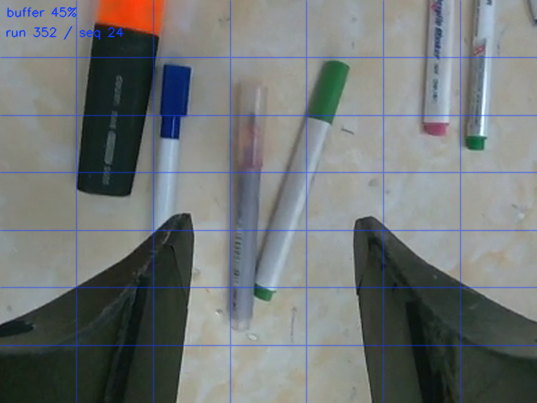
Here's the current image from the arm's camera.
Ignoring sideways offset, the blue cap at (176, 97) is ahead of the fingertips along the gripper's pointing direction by 4 in.
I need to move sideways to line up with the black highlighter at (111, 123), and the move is 3 in left.
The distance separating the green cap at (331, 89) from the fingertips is 5 in.
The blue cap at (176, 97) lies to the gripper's left.
